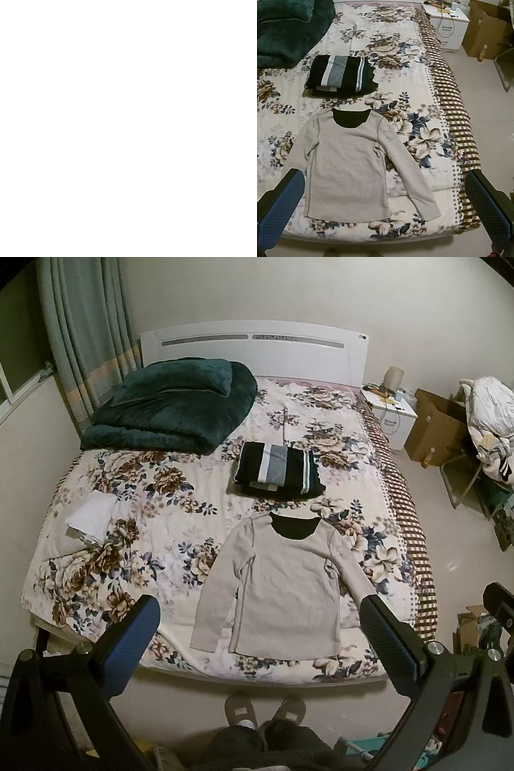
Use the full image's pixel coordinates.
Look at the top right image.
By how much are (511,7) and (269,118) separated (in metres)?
2.22

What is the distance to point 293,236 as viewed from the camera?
0.64m

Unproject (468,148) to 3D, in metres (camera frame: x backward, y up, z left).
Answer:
(-0.812, -0.096, -0.380)

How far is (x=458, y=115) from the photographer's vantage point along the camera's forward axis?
91.0 centimetres

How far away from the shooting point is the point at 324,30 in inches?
47.54

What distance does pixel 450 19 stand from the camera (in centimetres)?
155.7

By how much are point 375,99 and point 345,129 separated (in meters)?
0.23

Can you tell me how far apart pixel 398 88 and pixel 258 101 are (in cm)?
78.4

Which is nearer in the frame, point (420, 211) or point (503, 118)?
point (420, 211)

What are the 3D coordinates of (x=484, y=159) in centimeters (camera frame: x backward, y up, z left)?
(-134.0, -25.7, -77.7)

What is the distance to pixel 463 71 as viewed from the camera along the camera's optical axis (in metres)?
1.84

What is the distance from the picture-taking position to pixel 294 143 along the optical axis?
76.7 centimetres

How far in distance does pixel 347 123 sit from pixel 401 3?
4.838ft

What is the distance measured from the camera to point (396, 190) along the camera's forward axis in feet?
2.31

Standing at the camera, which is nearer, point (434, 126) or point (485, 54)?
point (434, 126)

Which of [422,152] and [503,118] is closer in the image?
[422,152]

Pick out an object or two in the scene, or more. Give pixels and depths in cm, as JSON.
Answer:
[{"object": "white nightstand", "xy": [447, 24], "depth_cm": 160.9}, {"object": "cardboard box", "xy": [485, 32], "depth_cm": 162.7}]

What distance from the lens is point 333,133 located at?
800 mm
